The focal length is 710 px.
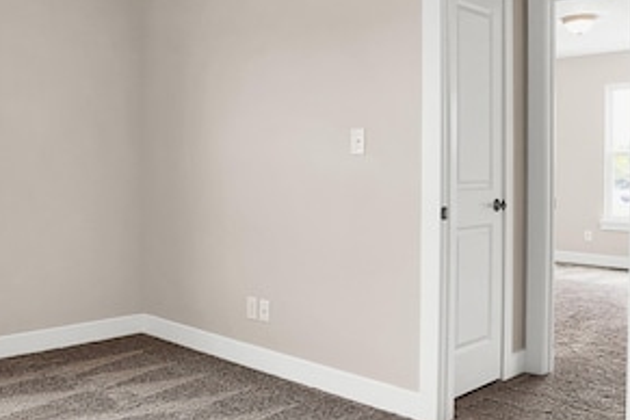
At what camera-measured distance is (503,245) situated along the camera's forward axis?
4.15 meters

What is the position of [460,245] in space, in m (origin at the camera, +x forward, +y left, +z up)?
(3.78, -0.69, -0.17)

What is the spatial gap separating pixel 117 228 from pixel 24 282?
0.77 meters

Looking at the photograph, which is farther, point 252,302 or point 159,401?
point 252,302

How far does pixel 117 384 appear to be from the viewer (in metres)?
3.68

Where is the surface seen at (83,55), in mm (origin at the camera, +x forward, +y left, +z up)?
(4371, 1498, 1009)

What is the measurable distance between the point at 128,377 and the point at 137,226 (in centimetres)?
129

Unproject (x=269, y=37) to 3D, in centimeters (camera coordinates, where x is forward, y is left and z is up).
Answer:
(399, 26, 98)

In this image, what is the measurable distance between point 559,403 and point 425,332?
2.94 ft

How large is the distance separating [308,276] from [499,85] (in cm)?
145

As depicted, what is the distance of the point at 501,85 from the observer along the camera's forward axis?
4.08 m

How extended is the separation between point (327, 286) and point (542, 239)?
1.32m

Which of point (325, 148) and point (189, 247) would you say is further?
point (189, 247)

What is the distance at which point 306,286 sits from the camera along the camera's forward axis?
12.8 feet

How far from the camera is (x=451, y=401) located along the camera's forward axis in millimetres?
3456

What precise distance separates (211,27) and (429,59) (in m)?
1.55

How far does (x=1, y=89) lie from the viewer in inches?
154

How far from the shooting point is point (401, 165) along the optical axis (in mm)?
3479

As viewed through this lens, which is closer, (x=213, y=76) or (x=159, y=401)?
(x=159, y=401)

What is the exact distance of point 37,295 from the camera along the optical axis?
419cm

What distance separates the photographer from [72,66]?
4308 millimetres
